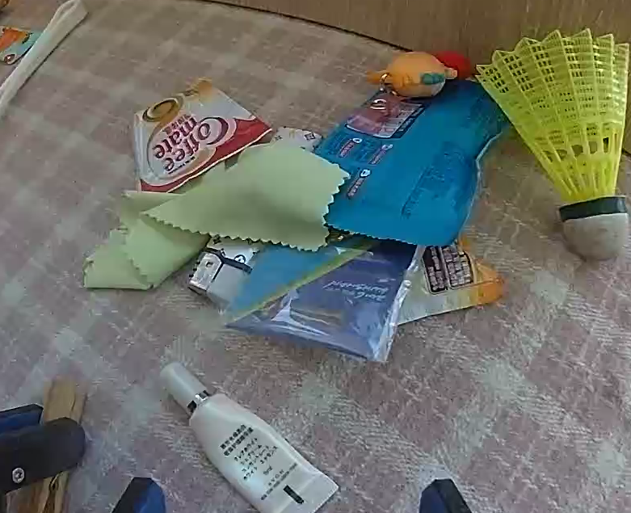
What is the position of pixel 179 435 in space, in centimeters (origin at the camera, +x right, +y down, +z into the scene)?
(-4.7, 6.1, 15.8)

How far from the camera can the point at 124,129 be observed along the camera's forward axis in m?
0.24

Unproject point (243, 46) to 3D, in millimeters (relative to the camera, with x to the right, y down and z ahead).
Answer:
(-38, -119, 259)

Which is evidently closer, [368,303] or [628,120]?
[368,303]

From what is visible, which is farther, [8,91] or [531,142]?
[8,91]

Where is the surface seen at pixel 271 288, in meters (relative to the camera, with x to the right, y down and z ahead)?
(-0.014, 0.010, 0.161)

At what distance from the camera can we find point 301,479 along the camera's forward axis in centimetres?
14.4

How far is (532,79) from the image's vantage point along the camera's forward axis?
15.2cm

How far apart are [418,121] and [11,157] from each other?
224 millimetres

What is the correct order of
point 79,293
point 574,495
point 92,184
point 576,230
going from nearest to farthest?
point 574,495 → point 576,230 → point 79,293 → point 92,184

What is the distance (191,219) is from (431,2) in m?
0.15

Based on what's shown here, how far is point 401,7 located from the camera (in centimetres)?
22.1

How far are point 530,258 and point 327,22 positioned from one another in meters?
0.17

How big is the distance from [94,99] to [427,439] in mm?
249

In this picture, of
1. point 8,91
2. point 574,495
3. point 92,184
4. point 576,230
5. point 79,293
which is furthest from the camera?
point 8,91

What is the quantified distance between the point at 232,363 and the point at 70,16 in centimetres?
30.3

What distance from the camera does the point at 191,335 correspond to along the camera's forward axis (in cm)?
17.6

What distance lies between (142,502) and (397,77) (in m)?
0.18

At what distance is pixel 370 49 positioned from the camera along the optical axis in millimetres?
242

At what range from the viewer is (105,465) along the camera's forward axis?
15.6cm

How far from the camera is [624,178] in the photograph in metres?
0.19

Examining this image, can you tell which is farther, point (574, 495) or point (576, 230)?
point (576, 230)

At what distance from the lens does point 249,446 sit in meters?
0.15
